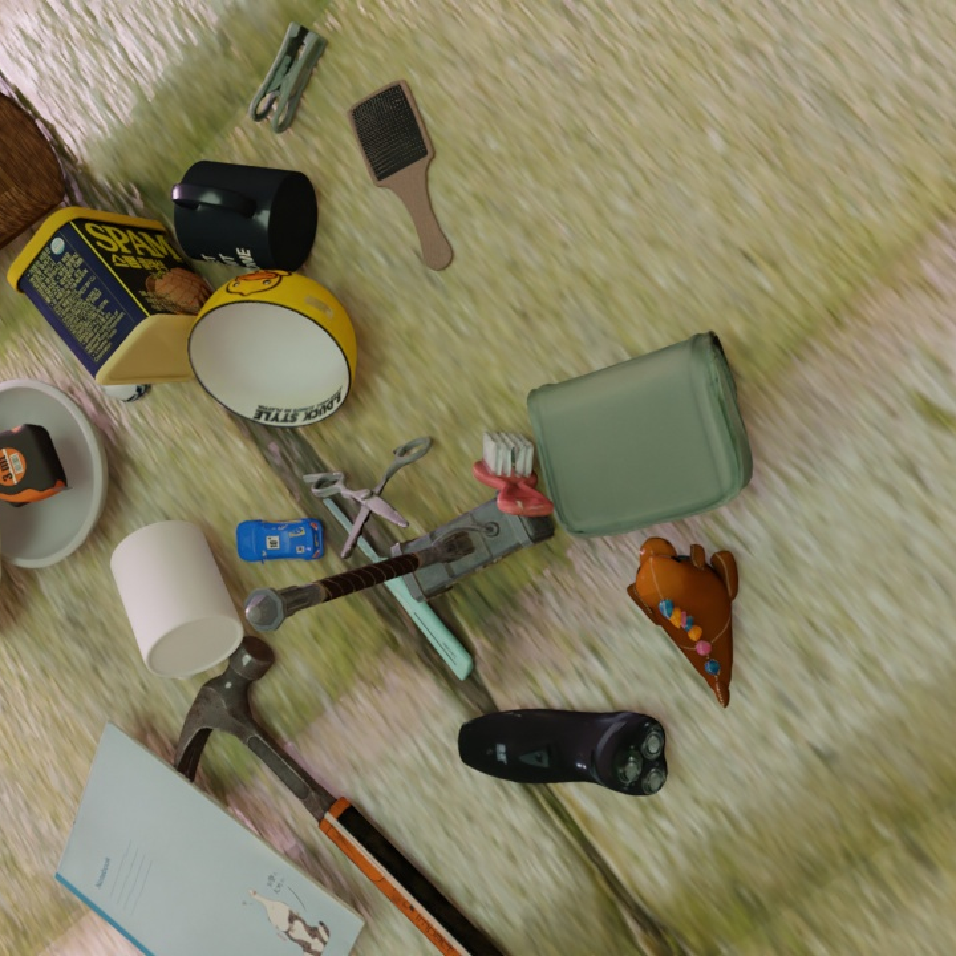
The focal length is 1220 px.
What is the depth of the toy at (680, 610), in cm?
74.5
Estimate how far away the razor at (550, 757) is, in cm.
80.3
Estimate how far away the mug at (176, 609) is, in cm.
91.1
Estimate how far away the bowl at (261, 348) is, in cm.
85.6
